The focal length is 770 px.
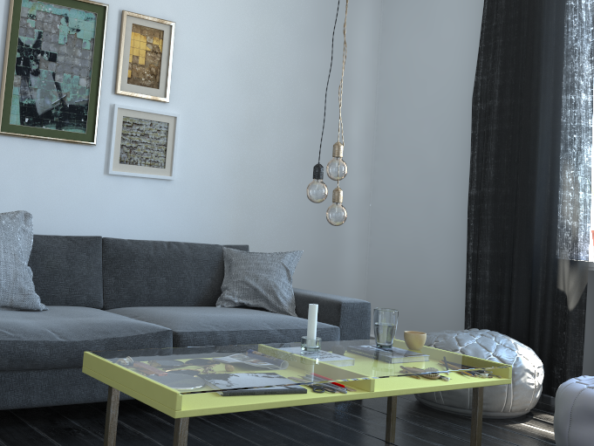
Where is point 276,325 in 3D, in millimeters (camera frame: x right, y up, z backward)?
(-102, -488, -3731)

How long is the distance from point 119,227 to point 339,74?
6.54 ft

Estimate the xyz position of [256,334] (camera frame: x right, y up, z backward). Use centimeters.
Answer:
(-19, -51, -360)

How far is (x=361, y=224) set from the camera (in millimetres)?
5622

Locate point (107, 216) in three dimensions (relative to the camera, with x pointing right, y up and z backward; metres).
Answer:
(-1.09, 0.04, -4.38)

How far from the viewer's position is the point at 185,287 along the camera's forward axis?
13.8ft

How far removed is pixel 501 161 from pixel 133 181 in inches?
86.0

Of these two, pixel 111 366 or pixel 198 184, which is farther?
pixel 198 184

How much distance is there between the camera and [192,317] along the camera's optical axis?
3.61 metres

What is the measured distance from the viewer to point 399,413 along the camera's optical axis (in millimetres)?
3755

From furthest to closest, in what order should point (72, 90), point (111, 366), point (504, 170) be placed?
point (504, 170) → point (72, 90) → point (111, 366)

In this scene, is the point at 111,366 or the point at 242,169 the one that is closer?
the point at 111,366

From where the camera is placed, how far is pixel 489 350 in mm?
3808

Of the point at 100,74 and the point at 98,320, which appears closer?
the point at 98,320

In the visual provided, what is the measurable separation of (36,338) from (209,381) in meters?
6.34

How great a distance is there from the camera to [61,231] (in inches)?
166

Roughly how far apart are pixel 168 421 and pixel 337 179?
52.8 inches

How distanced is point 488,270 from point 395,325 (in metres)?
1.74

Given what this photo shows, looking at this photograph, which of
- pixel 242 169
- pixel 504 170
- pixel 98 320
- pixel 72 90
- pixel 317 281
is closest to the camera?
pixel 98 320

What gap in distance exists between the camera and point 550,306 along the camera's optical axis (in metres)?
4.36

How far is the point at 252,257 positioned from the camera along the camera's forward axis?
4321 mm

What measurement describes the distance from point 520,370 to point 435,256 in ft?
4.85

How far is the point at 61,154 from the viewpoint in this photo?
4187 mm
